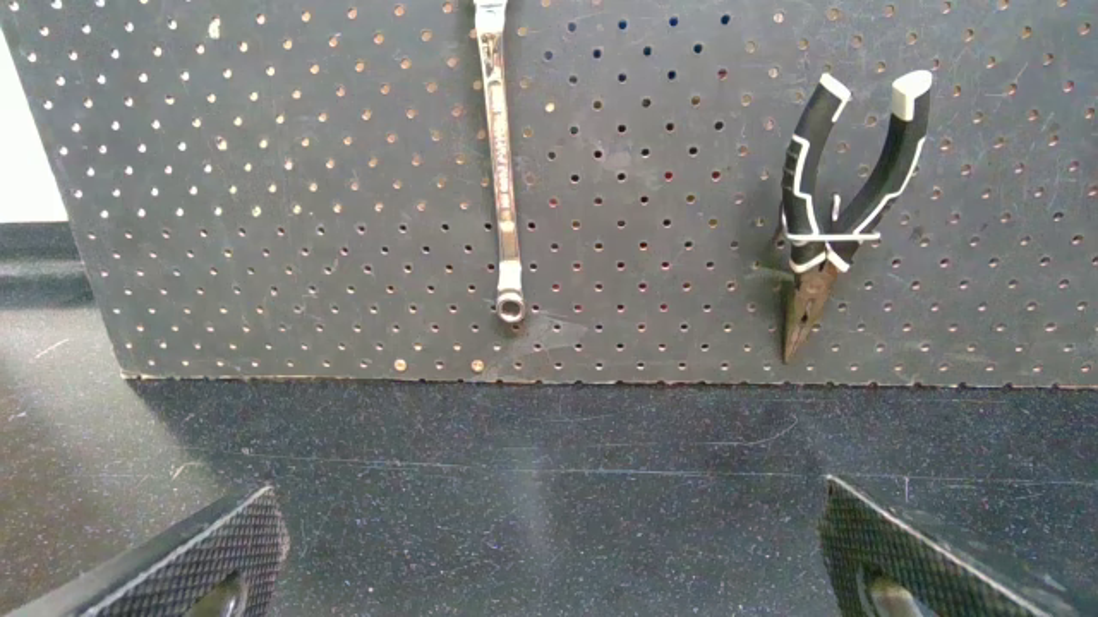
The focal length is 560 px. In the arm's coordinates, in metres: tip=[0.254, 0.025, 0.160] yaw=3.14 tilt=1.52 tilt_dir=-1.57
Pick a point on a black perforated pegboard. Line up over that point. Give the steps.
Black perforated pegboard: pixel (261, 127)
Where the gripper would land: below the image
Error right in the image ≈ -0.176 m
Error up in the image ≈ 0.256 m
Image right, in the arm's axes = (cos(yaw), sin(yaw)) = (cos(3.14), sin(3.14)) = (-1.000, 0.002)
Image up, in the arm's axes = (-sin(yaw), cos(yaw)) = (-0.002, -1.000)
Move = error right · image right + error up · image up = -0.176 · (-1.000, 0.002) + 0.256 · (-0.002, -1.000) = (0.175, -0.256) m
New position = tip + move = (0.254, 0.025) + (0.175, -0.256) = (0.429, -0.231) m
Length of the move = √(0.175² + (-0.256)²) = 0.310 m
Lined up before moving (within 0.02 m)? 0.310 ≥ 0.02, so no
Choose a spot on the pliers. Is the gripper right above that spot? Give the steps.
Pliers: pixel (829, 230)
Where the gripper would land: below the image
Error right in the image ≈ 0.141 m
Error up in the image ≈ 0.219 m
Image right, in the arm's axes = (cos(yaw), sin(yaw)) = (cos(3.14), sin(3.14)) = (-1.000, 0.002)
Image up, in the arm's axes = (-sin(yaw), cos(yaw)) = (-0.002, -1.000)
Move = error right · image right + error up · image up = 0.141 · (-1.000, 0.002) + 0.219 · (-0.002, -1.000) = (-0.141, -0.219) m
New position = tip + move = (0.254, 0.025) + (-0.141, -0.219) = (0.113, -0.194) m
Length of the move = √((-0.141)² + (-0.219)²) = 0.260 m
Lined up (within 0.02 m)? 0.260 ≥ 0.02, so no
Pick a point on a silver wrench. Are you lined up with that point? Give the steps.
Silver wrench: pixel (498, 101)
Where the gripper would land: below the image
Error right in the image ≈ -0.035 m
Error up in the image ≈ 0.243 m
Image right, in the arm's axes = (cos(yaw), sin(yaw)) = (cos(3.14), sin(3.14)) = (-1.000, 0.002)
Image up, in the arm's axes = (-sin(yaw), cos(yaw)) = (-0.002, -1.000)
Move = error right · image right + error up · image up = -0.035 · (-1.000, 0.002) + 0.243 · (-0.002, -1.000) = (0.035, -0.243) m
New position = tip + move = (0.254, 0.025) + (0.035, -0.243) = (0.289, -0.218) m
Length of the move = √(0.035² + (-0.243)²) = 0.246 m
Lined up (within 0.02 m)? 0.246 ≥ 0.02, so no
